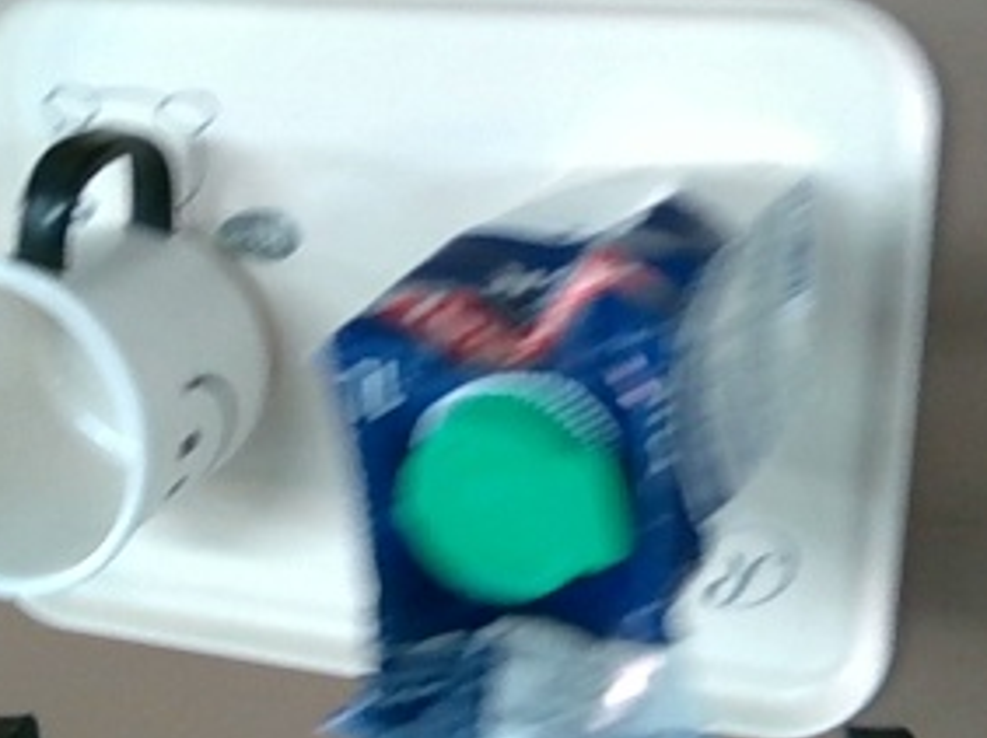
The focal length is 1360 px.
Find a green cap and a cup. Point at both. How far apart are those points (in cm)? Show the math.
Green cap: pixel (509, 498), depth ≈ 20.4 cm
Cup: pixel (33, 403), depth ≈ 42.8 cm
Gap across the image ≈ 15.7 cm
Depth gap = 42.8 − 20.4 = 22.4 cm
Distance = √(gap across the image² + depth gap²) = √(15.7² + 22.4²) = 27.4 cm
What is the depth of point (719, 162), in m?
0.382
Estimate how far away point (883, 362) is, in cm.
38.1
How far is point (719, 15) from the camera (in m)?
0.373
